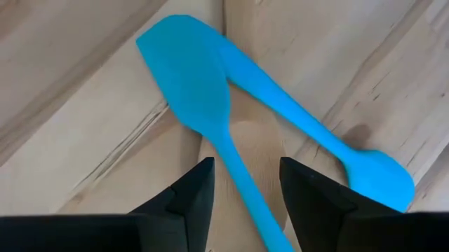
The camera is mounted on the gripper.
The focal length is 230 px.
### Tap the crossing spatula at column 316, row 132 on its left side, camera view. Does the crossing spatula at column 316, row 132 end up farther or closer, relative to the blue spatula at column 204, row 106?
farther

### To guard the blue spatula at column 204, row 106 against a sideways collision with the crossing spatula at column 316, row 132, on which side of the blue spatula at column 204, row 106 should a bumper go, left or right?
right

